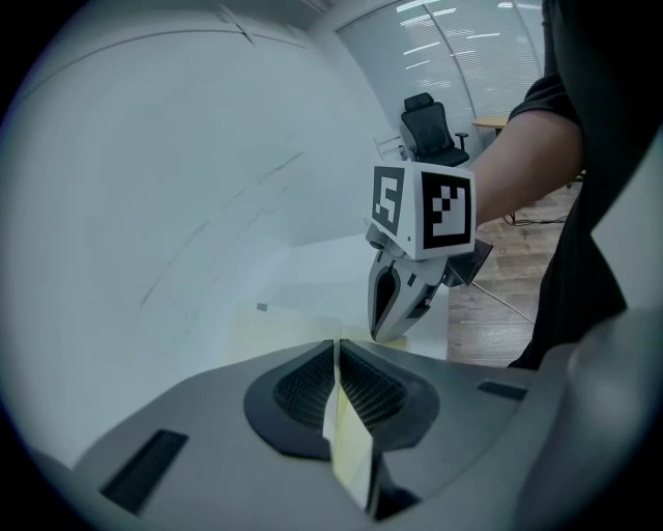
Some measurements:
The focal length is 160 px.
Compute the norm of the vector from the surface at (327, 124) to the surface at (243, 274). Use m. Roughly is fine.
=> approx 1.29 m
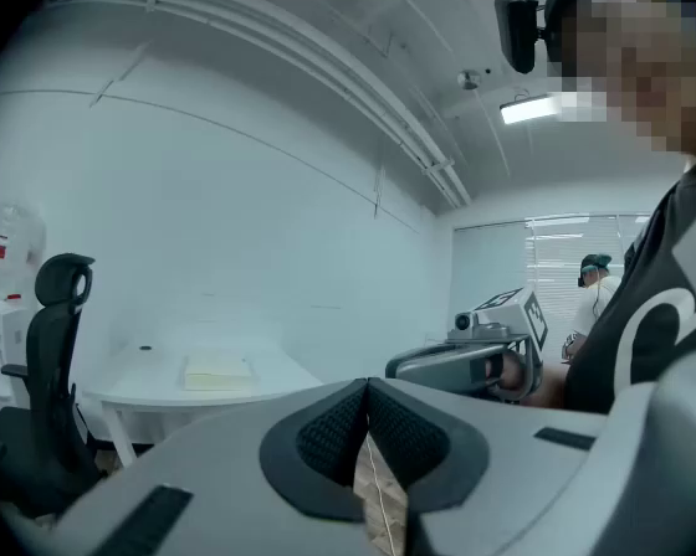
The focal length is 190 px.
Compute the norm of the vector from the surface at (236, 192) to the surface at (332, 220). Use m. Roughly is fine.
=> approx 0.77 m
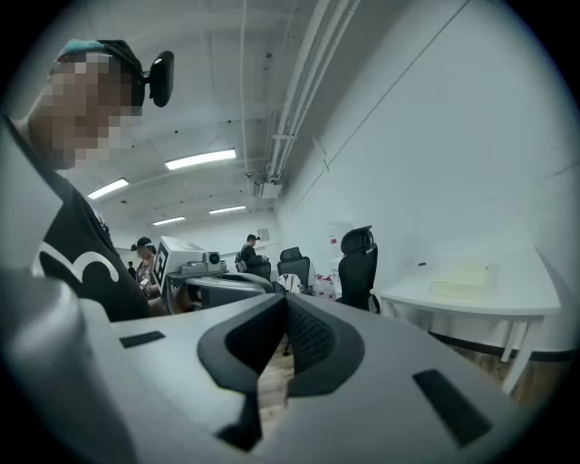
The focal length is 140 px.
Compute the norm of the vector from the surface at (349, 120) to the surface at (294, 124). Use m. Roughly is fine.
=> approx 0.82 m
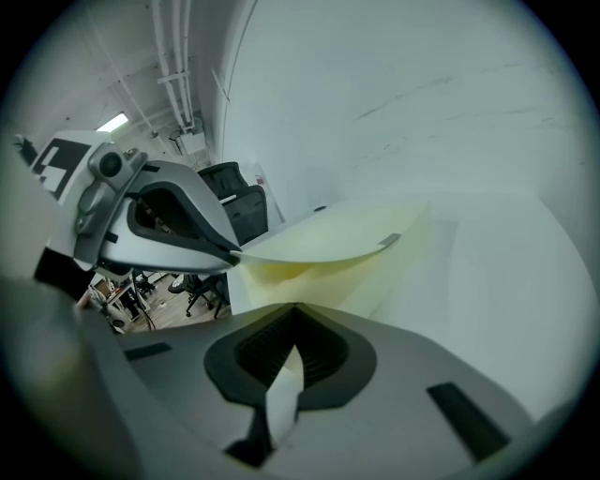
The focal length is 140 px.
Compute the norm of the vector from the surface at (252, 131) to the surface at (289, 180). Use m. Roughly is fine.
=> approx 0.65 m
